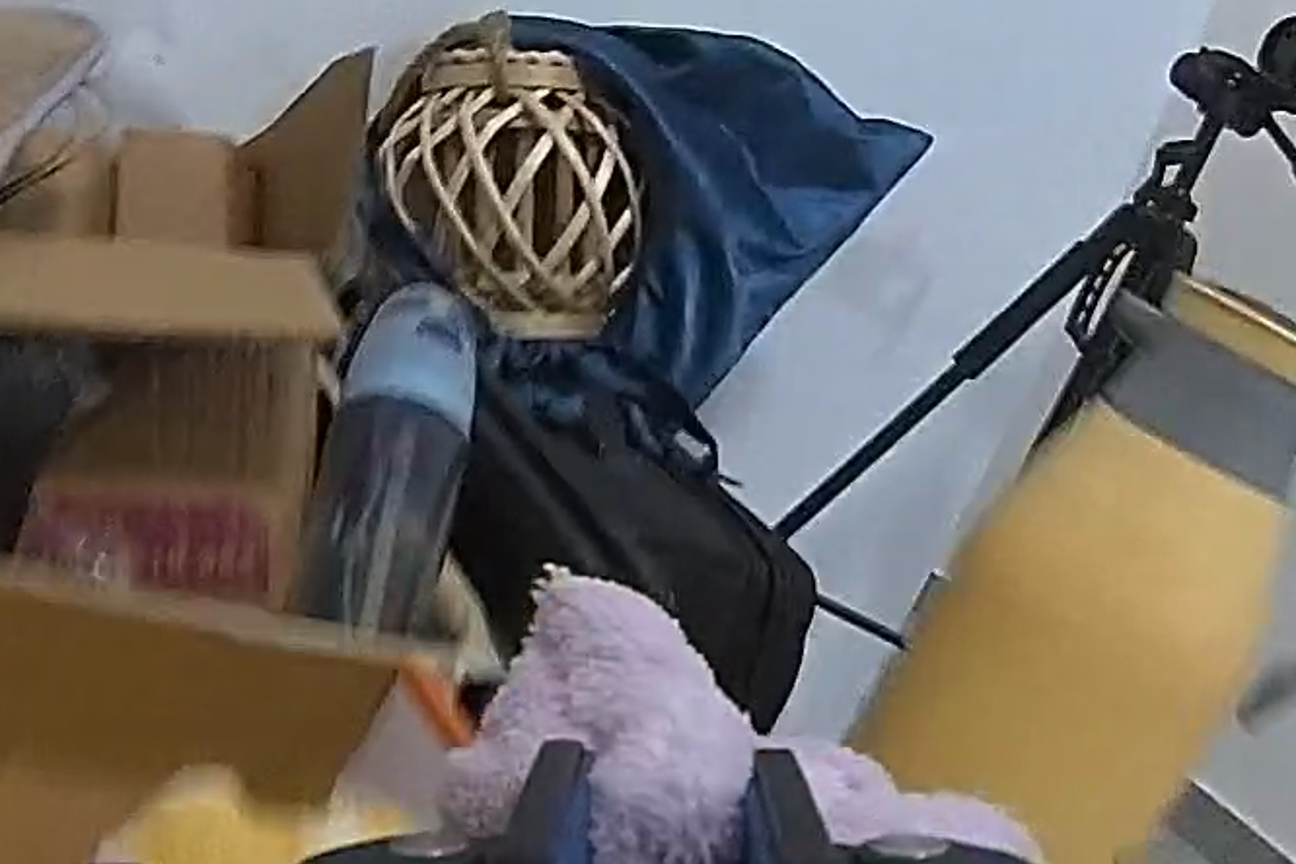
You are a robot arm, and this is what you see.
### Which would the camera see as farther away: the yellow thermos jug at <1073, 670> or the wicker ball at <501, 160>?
The wicker ball, by depth.

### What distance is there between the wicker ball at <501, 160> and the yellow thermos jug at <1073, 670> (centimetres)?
About 56.5 cm, straight-line.

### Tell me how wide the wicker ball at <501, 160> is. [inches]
Close to 6.0 in.

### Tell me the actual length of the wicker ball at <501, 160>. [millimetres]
Somewhere around 214 mm.

